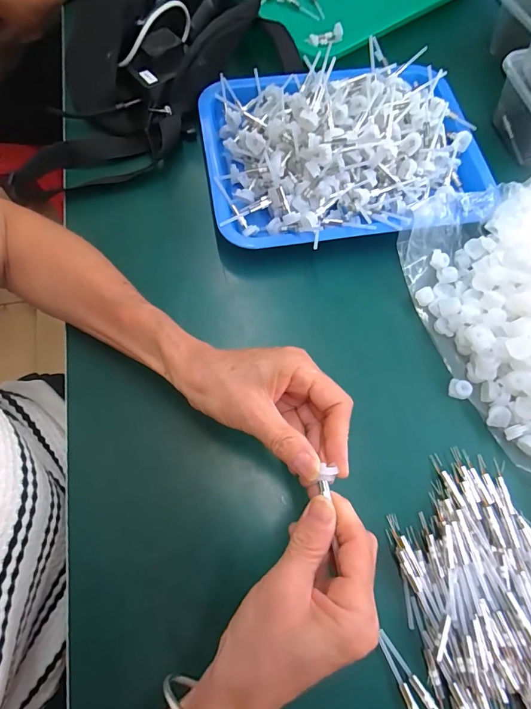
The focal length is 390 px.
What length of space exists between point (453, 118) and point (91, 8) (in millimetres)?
472

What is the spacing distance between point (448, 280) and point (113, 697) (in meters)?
0.42

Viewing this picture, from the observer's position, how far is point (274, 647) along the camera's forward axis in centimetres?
19.4

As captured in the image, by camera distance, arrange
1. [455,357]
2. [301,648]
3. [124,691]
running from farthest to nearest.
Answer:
1. [455,357]
2. [124,691]
3. [301,648]

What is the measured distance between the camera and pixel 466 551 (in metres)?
0.29

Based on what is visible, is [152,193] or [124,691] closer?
[124,691]

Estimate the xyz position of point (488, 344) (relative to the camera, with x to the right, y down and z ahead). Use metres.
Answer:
(0.188, -0.009, 0.332)

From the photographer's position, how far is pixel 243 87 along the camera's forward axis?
44.4cm

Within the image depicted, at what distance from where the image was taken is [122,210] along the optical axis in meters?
0.41

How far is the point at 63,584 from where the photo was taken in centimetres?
31.6

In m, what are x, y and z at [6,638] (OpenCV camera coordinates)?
(-0.157, 0.172, 0.239)

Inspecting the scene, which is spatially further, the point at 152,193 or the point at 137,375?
the point at 152,193

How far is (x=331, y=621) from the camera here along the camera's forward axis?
20.1cm

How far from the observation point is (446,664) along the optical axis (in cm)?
26.9

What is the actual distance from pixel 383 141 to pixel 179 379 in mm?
297

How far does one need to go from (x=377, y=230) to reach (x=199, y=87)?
25.4 cm

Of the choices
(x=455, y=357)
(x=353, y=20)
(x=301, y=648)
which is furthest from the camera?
(x=353, y=20)

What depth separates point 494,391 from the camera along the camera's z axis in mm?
338

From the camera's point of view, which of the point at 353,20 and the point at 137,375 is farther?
the point at 353,20

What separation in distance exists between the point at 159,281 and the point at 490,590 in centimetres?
38.1

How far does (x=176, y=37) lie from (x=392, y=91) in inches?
9.45

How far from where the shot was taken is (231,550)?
1.005 feet

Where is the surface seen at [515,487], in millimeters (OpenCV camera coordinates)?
(207, 110, 326)
